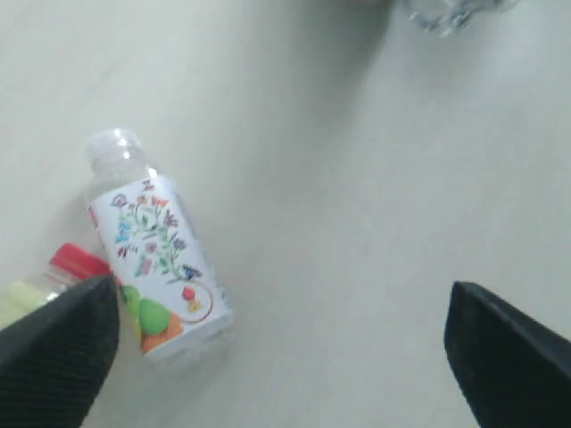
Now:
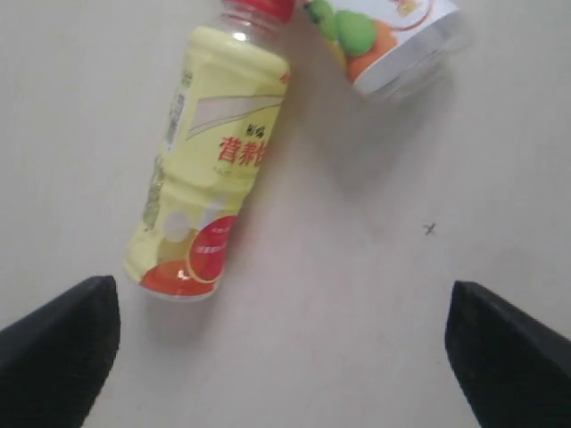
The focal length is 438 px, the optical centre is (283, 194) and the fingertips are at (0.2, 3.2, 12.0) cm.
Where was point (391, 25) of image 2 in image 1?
[181, 318]
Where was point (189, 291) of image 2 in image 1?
out of view
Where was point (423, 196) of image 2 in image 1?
out of view
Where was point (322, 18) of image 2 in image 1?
[130, 298]
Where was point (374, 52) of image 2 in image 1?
[165, 334]
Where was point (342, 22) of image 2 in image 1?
[144, 308]
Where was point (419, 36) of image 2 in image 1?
[201, 328]
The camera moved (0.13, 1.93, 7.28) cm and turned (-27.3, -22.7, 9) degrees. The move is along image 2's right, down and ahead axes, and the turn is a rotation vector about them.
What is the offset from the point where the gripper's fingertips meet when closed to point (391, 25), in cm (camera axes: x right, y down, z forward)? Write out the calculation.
In image 1: (181, 318)
Lens distortion: small
Without the rotation = (181, 318) rotated by (27.3, 22.7, -9) degrees = (363, 103)
Shift in y = 103 - 25 = 78 px
Pixels from centre = 103 - 194 = -91 px
Depth = (focal length · move down - pixels from centre · move ahead) / shift = (438 · 1.93 - (-91) · 7.28) / 78 = (845.34 - (-662.48)) / 78 = 1507.82 / 78 = 19.3 cm
Right of the camera = (x - centre x) · depth / focal length = (391 - 283) · 19.3 / 438 = 4.8 cm
Down from the camera = (y - centre y) · depth / focal length = (25 - 194) · 19.3 / 438 = -7.4 cm
Offset = (right, down, depth) - fingertips = (4.8, -7.4, 19.3) - (0.2, 3.2, 12.0) = (4.6, -10.6, 7.3) cm
Between the fingers? no
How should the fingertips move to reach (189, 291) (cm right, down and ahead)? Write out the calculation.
In image 1: out of view, so can't triangulate
Depth ≈ 26.8 cm
Right of the camera = (x - centre x) · depth / focal length = (189 - 283) · 26.8 / 438 = -5.8 cm
Down from the camera = (y - centre y) · depth / focal length = (291 - 194) · 26.8 / 438 = 5.9 cm
Offset = (right, down, depth) - fingertips = (-5.8, 5.9, 26.8) - (0.2, 3.2, 12.0) = (-6.0, 2.7, 14.8) cm
Between the fingers? no
